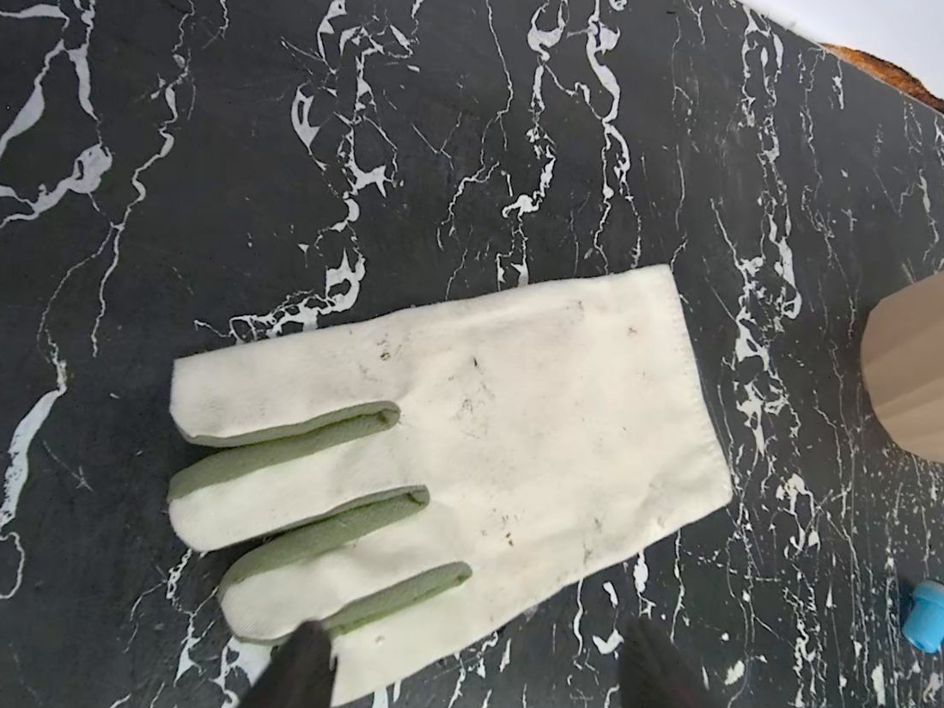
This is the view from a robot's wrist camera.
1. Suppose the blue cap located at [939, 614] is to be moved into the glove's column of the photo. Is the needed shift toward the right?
No
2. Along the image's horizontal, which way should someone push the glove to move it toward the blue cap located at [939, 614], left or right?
Right
